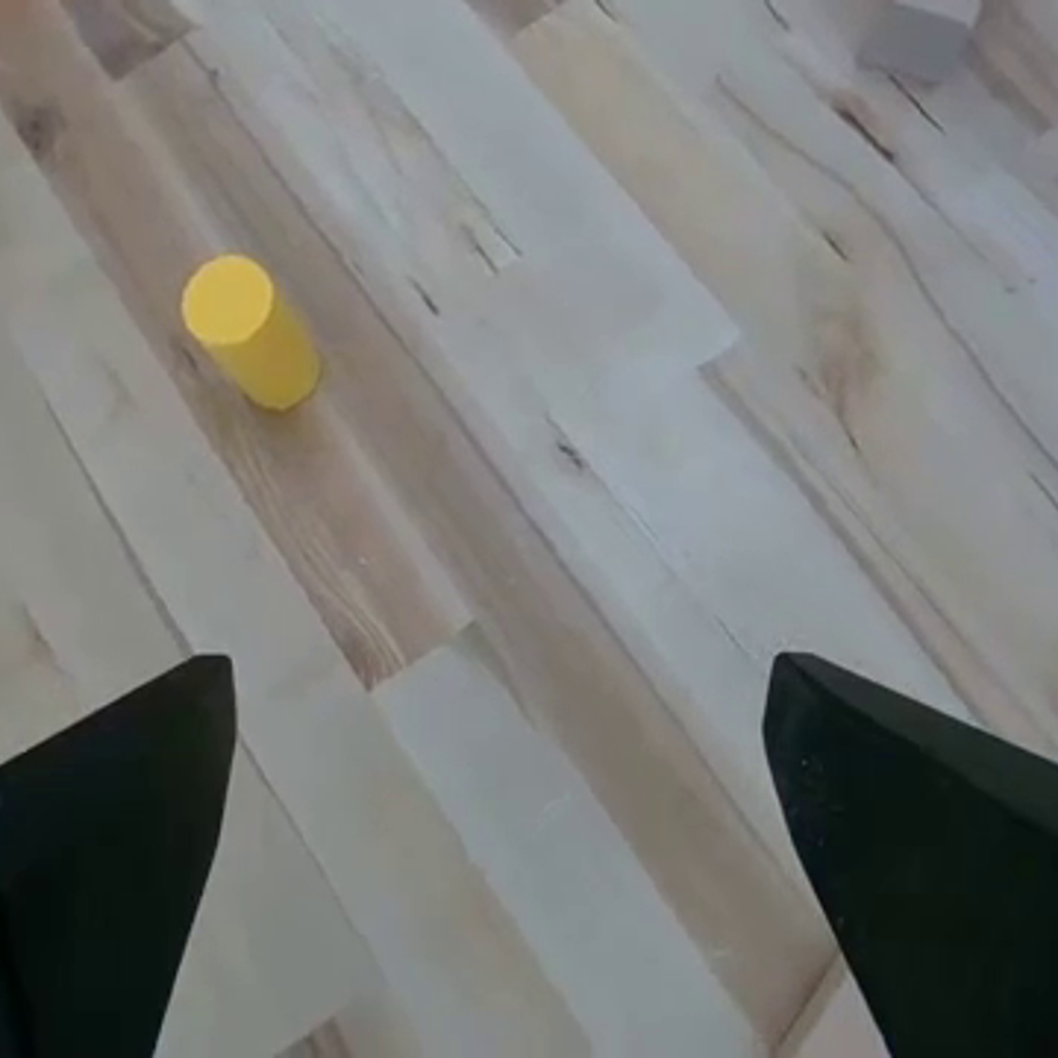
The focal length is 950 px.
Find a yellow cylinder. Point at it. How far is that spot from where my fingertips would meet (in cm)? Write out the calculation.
Where the fingertips would meet: pixel (504, 702), depth ≈ 10.9 cm
Yellow cylinder: pixel (242, 321), depth ≈ 28.7 cm
Ahead = object depth − fingertip depth = 28.7 − 10.9 = 17.8 cm
Right of the fingertips ≈ -6.2 cm
Down from the fingertips ≈ -8.4 cm
Total distance = √(ahead² + right² + down²) = √(17.8² + (-6.2)² + (-8.4)²) = 20.6 cm
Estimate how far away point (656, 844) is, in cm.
29.8
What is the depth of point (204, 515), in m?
0.340
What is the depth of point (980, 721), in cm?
29.3
